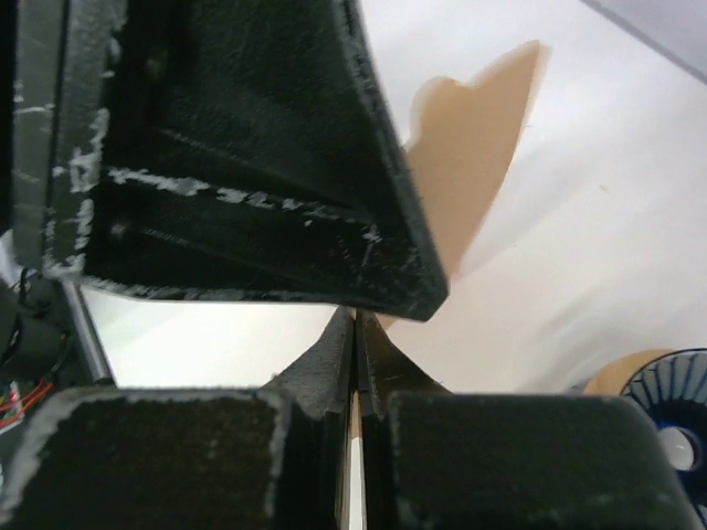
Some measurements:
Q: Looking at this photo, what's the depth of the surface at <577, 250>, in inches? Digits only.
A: 16.5
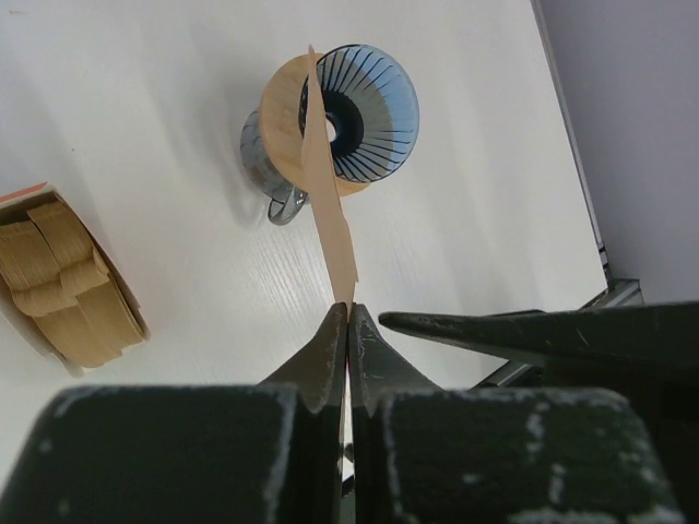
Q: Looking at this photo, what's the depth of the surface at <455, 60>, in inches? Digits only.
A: 22.3
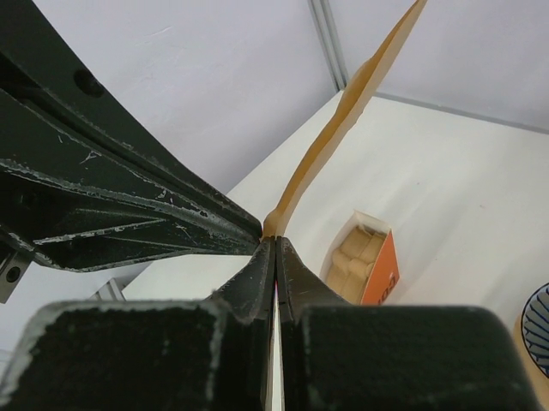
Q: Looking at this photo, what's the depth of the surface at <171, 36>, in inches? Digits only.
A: 23.9
